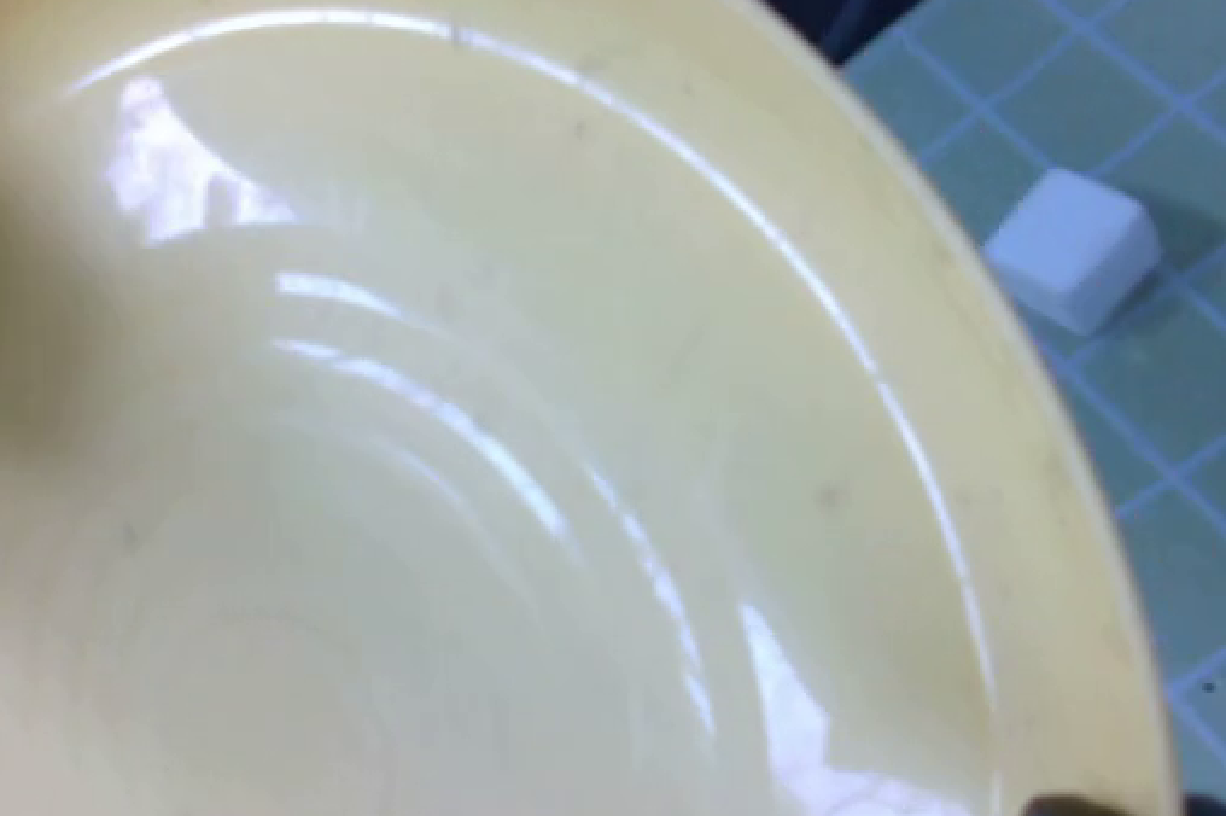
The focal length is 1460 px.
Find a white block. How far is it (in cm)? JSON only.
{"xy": [1077, 245], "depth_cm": 41.2}
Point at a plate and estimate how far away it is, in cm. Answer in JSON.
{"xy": [454, 551], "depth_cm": 16.0}
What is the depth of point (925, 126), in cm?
48.7
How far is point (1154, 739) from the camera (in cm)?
10.4
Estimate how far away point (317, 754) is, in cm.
17.0
